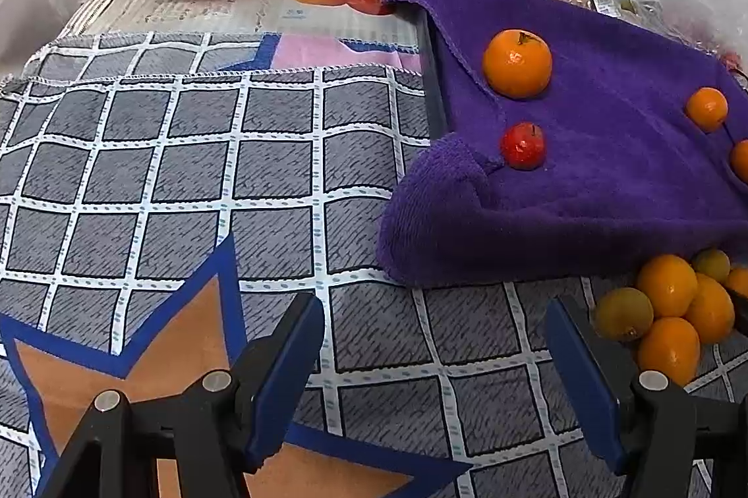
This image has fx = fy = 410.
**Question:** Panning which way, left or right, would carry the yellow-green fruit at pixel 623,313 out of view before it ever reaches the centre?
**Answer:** left

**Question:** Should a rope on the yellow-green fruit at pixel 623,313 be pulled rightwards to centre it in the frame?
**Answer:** no

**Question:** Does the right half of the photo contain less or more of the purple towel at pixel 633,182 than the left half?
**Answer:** more

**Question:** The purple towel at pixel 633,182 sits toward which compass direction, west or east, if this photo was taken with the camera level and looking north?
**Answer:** east

